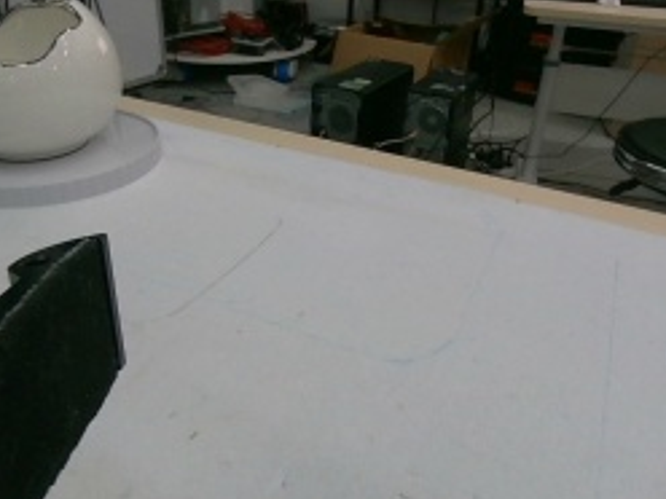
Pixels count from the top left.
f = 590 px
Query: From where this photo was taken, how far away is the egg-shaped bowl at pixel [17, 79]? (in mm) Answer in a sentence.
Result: The camera sees the egg-shaped bowl at pixel [17, 79] at a depth of 360 mm.
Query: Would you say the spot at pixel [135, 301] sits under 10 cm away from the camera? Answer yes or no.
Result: no
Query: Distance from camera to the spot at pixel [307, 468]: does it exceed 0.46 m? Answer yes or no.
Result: no
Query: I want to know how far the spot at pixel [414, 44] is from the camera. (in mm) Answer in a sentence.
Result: The estimated depth of the spot at pixel [414, 44] from the camera is 2407 mm.
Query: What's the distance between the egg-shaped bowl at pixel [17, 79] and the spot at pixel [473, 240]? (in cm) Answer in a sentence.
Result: The segment joining the egg-shaped bowl at pixel [17, 79] and the spot at pixel [473, 240] has a length of 30.4 cm.
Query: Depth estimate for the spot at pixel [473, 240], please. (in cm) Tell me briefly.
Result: The spot at pixel [473, 240] sits 36.9 cm from the camera.
